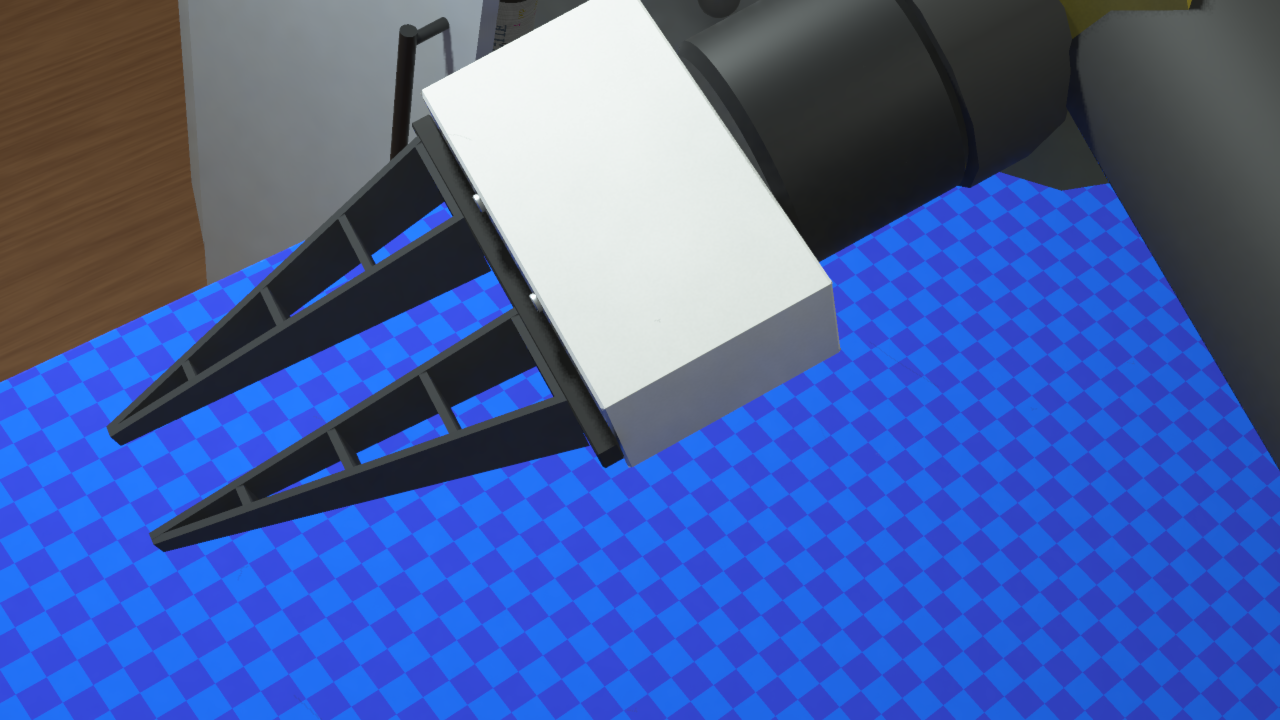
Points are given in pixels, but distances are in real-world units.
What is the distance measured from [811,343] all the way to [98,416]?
36.7cm

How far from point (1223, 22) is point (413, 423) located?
220 mm

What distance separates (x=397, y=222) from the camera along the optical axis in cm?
45.3

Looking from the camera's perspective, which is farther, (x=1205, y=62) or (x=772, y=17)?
(x=772, y=17)

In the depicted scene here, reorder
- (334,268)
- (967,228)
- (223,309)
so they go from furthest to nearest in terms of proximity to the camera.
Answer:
(967,228) > (223,309) > (334,268)

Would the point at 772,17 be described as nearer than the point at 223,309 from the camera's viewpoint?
Yes

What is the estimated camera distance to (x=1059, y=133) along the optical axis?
16.88 inches

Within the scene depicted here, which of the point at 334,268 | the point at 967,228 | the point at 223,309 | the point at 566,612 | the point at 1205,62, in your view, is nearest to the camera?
the point at 1205,62

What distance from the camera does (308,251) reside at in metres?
0.435

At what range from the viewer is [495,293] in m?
0.740

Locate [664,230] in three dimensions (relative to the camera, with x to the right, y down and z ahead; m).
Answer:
(0.006, -0.032, 0.408)

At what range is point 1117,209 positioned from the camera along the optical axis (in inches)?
32.97

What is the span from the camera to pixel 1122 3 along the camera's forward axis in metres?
0.394

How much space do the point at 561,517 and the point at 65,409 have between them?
0.206 m

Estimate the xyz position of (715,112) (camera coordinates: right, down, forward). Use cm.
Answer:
(1.9, -6.3, 42.0)

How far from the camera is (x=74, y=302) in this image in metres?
1.571

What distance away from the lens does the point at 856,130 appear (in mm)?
405

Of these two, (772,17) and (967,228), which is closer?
(772,17)

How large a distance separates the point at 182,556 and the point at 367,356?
120mm

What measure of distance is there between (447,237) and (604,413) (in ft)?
0.230

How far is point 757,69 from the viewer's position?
405mm

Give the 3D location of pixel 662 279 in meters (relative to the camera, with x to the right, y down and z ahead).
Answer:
(0.005, -0.020, 0.402)

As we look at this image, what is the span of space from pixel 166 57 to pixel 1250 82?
61.55 inches
